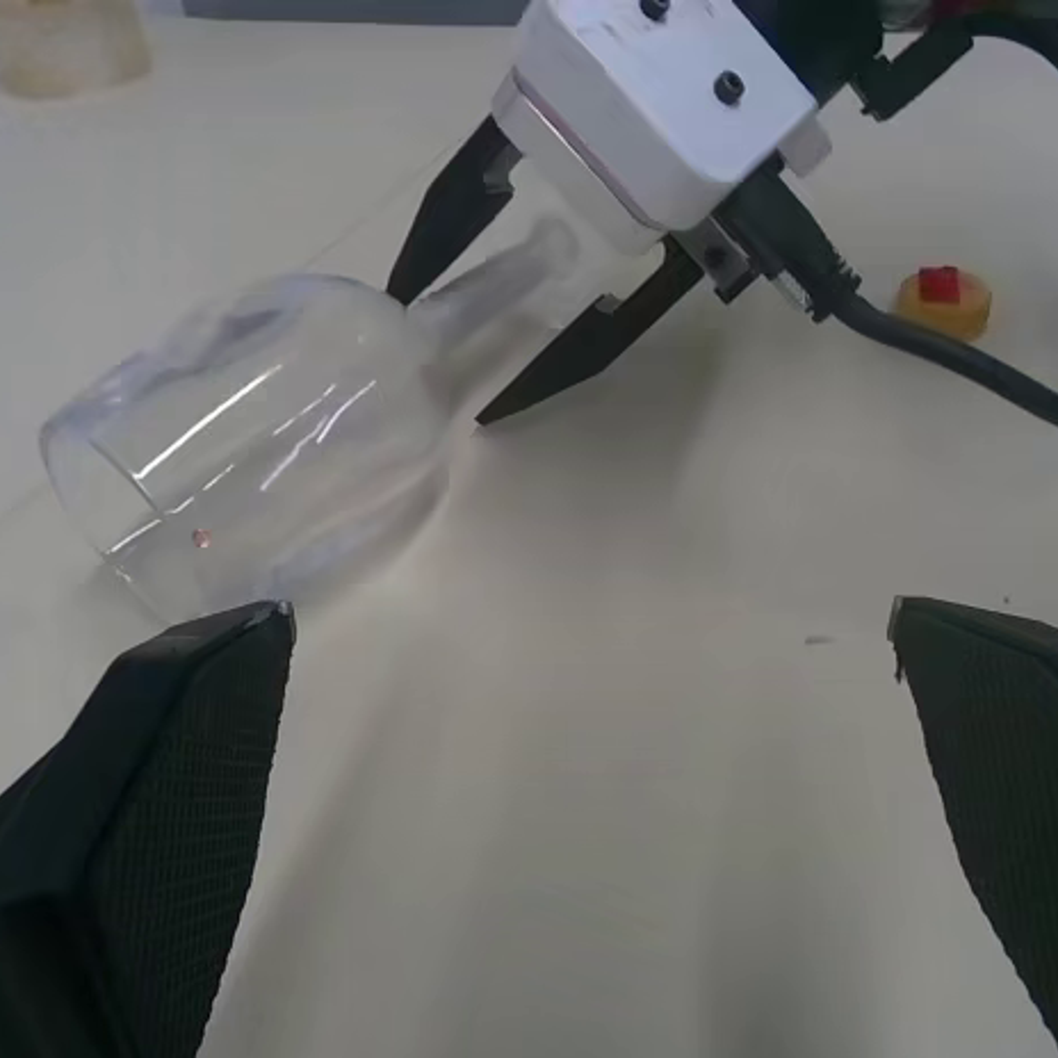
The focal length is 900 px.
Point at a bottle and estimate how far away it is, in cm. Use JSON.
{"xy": [206, 495], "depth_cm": 21.9}
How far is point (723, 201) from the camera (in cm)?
18.0
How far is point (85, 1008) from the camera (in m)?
0.060
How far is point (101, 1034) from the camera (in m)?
0.061
